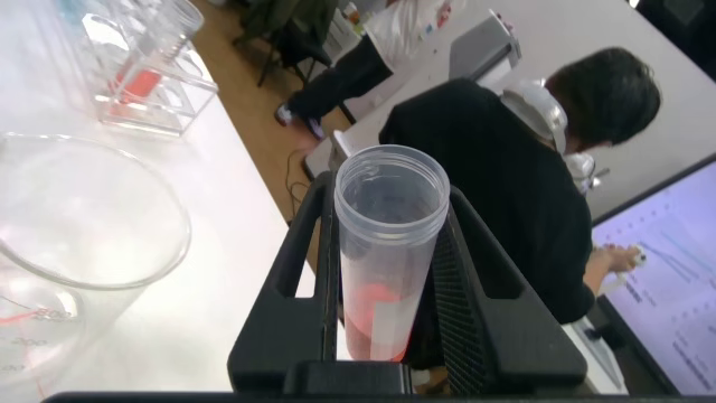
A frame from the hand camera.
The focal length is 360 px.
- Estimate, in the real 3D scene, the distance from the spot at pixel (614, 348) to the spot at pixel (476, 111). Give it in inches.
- Looks like 94.4in.
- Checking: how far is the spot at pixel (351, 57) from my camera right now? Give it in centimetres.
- 221.3cm, roughly.
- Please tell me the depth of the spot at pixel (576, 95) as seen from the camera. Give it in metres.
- Depth: 0.727m.
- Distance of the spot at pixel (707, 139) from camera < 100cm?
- No
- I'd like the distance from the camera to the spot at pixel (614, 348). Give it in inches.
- It's roughly 92.2in from the lens.
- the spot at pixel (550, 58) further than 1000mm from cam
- Yes
